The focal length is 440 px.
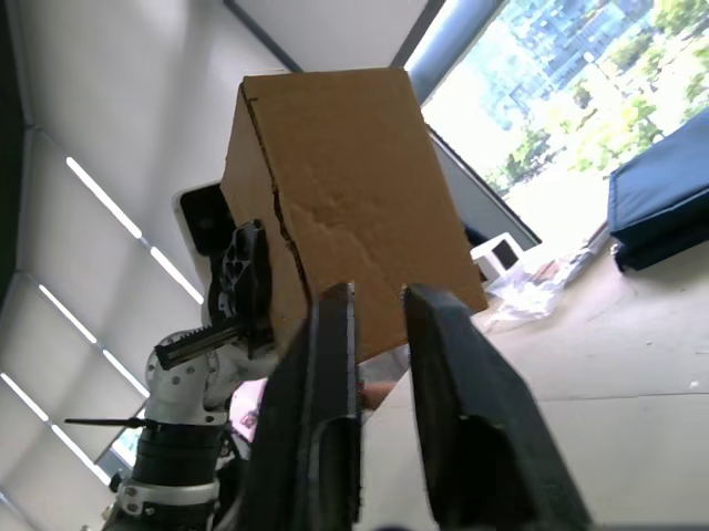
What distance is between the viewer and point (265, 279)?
200 millimetres

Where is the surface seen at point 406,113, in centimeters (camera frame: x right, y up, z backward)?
(2.1, 5.9, -16.7)

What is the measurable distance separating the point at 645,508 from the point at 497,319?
1.374 feet

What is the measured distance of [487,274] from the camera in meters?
0.751

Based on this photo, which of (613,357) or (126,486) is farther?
(613,357)

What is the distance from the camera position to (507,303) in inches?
25.34

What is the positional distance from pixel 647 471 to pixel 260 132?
306 mm

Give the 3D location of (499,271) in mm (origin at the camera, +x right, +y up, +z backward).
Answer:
(247, -11, -729)

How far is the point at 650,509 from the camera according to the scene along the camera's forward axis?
9.82 inches

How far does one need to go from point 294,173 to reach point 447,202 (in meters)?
0.060

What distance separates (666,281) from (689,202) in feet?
0.246

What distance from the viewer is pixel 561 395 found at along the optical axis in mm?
401

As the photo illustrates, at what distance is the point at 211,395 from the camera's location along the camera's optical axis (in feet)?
0.981

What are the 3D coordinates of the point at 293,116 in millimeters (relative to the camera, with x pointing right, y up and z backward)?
(-21, 52, -151)

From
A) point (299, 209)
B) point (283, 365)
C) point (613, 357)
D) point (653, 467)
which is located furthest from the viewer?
point (613, 357)

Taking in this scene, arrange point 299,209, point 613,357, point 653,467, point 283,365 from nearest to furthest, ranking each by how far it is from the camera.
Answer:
1. point 283,365
2. point 299,209
3. point 653,467
4. point 613,357

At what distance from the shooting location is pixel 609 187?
1.771 feet

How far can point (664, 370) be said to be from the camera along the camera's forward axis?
0.324 meters

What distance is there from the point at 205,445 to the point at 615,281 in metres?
0.453

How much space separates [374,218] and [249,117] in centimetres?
5.5

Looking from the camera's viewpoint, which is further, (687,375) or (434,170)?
(687,375)

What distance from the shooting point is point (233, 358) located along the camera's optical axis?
30.4 cm

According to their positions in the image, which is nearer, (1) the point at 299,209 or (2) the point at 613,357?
(1) the point at 299,209
